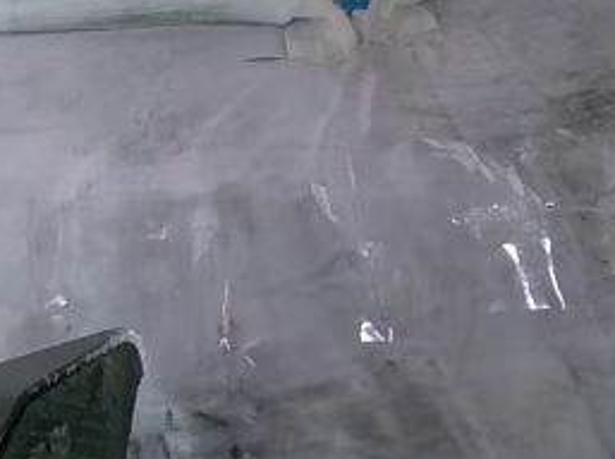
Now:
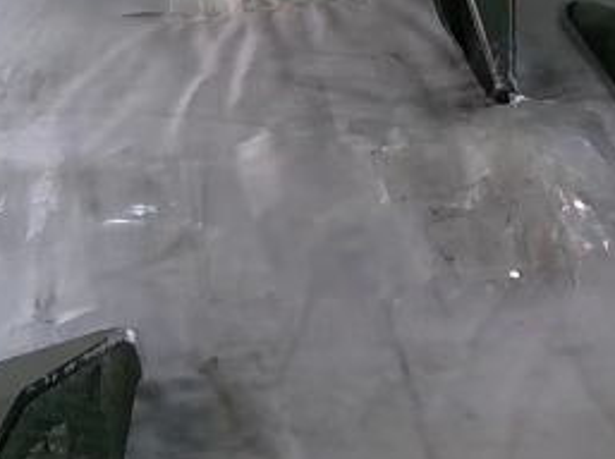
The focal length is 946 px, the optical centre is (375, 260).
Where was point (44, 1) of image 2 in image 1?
[171, 43]
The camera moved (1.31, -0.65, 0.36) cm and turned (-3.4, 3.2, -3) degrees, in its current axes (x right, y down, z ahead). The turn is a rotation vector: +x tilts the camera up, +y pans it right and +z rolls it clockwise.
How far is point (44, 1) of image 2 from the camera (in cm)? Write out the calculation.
In image 1: (171, 43)
Lens distortion: small
Corrected for the turn = (171, 43) rotated by (3.4, -3.2, 3) degrees = (125, -33)
Disparity in x = 125 − 44 = 81 px
Pixels from centre = 125 − 375 = -250 px
Depth = (focal length × move right − pixels from centre × move ahead) ÷ disparity = (946 × 1.31 − (-250) × 0.36) ÷ 81 = (1239.26 − (-90)) ÷ 81 = 1329.26 ÷ 81 = 16.4 cm
